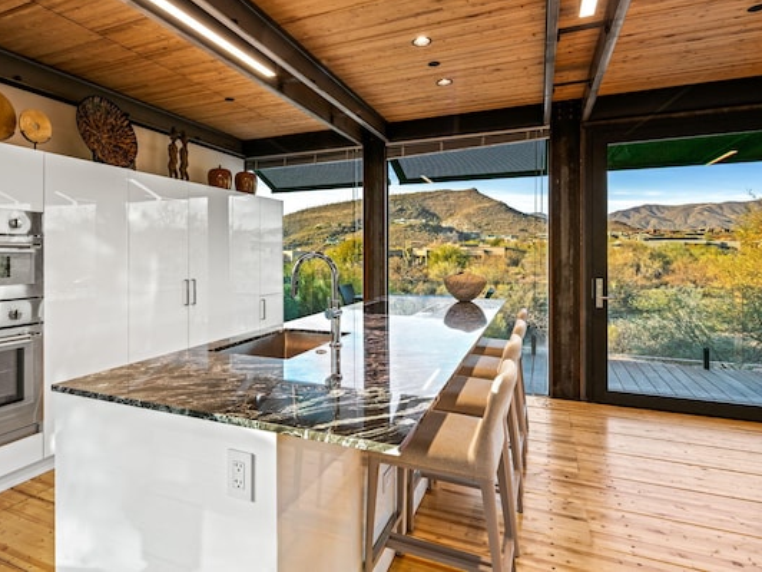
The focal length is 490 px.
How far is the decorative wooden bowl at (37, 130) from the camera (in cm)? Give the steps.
Endpoints: (35, 109), (35, 146)
Actual span ≈ 24.2 cm
Apparent span = 146 − 109 = 37 px
Depth = focal length × actual span ÷ apparent span = 490 × 24.2 ÷ 37 = 320.5 cm
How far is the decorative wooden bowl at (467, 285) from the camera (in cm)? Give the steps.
Endpoints: (444, 283), (486, 283)
Actual span ≈ 32.3 cm
Apparent span = 486 − 444 = 42 px
Depth = focal length × actual span ÷ apparent span = 490 × 32.3 ÷ 42 = 376.8 cm
